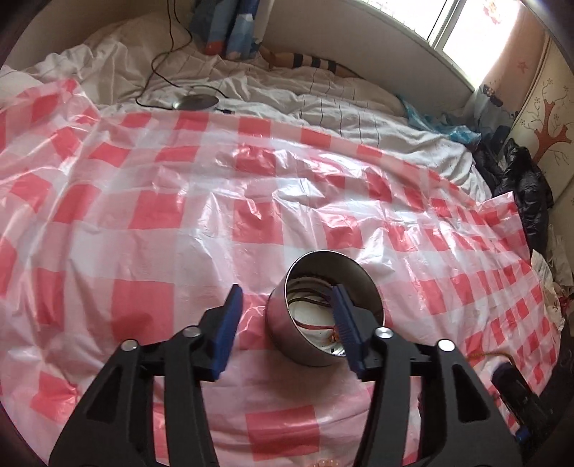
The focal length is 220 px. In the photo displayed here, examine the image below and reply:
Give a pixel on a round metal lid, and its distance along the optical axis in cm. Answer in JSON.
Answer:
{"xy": [195, 103], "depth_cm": 37.7}

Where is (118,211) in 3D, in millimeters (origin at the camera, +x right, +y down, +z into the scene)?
(-175, -24, 184)

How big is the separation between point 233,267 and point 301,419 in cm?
15.1

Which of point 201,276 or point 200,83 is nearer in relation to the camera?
point 201,276

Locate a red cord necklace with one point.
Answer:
[311,326]

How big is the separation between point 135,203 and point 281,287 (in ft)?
0.579

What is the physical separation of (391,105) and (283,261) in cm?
85.5

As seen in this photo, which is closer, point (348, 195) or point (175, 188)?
point (175, 188)

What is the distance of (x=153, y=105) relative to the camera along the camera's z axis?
35.2cm

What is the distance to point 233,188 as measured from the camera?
0.260 meters

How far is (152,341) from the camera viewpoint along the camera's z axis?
13.5 cm

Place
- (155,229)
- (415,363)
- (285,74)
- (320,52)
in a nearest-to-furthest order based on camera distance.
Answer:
(415,363) < (155,229) < (285,74) < (320,52)

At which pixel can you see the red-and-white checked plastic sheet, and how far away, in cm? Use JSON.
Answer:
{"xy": [160, 215], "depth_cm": 19.8}

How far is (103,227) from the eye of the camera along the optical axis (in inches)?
6.47

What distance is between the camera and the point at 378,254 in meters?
0.275

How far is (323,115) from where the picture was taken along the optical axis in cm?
50.9

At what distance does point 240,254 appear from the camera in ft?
0.703

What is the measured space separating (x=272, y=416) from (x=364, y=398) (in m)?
0.088

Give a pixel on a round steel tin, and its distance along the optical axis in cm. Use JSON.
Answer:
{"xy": [324, 308], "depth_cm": 21.2}

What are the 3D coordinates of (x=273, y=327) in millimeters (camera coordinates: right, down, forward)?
(-9, 76, 169)

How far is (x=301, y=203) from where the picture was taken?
0.939 ft
